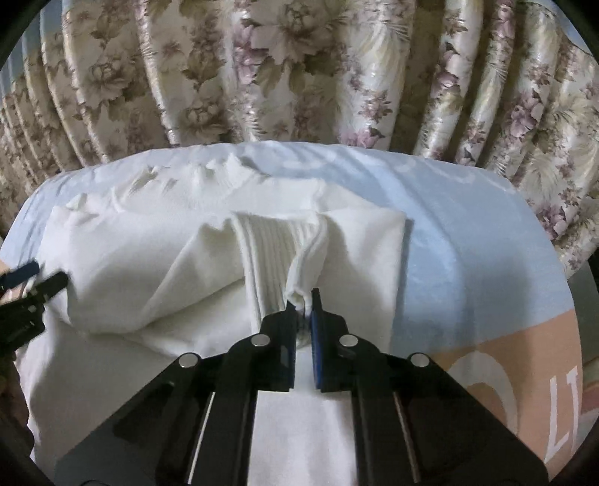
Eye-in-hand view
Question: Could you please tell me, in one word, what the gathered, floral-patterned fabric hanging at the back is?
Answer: Curtain

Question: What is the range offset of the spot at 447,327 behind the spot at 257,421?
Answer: about 3.6 cm

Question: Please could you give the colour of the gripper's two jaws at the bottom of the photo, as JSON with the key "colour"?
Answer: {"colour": "black"}

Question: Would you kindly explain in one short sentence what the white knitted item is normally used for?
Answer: It is normally worn on the upper body to keep warm.

